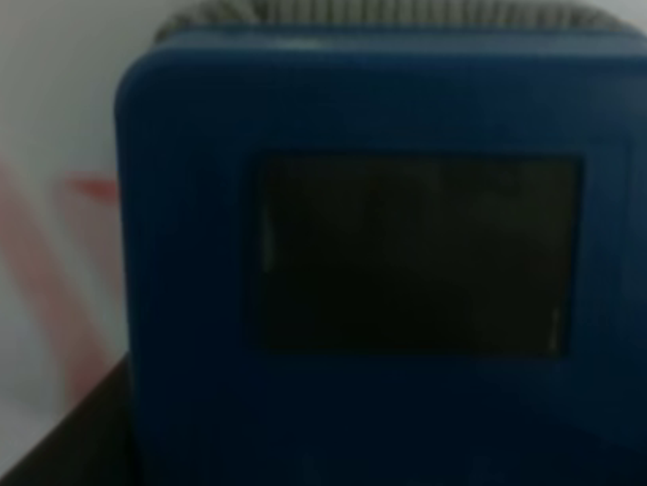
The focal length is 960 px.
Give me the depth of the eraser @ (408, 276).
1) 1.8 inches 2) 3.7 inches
2) 3.7 inches
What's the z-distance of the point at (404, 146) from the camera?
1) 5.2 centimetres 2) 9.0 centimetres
2) 9.0 centimetres
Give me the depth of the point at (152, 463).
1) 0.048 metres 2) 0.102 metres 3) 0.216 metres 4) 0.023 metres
2) 0.102 metres
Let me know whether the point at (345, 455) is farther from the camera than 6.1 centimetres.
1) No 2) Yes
2) Yes
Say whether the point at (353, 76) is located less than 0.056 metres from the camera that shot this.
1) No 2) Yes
1) No
